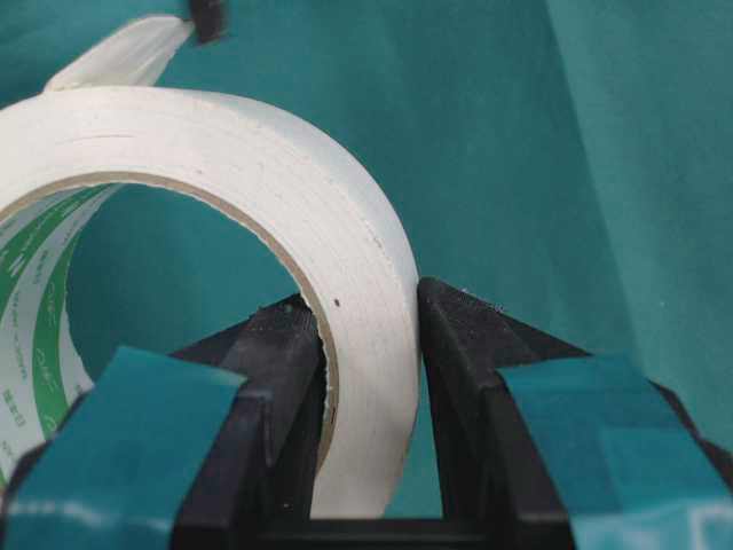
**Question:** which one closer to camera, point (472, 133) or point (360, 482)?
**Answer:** point (360, 482)

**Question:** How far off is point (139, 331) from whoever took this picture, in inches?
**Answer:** 11.7

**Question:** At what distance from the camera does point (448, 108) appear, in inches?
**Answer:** 10.8

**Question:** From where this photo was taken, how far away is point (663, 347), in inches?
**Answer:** 10.8

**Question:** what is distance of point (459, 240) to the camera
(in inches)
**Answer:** 11.0

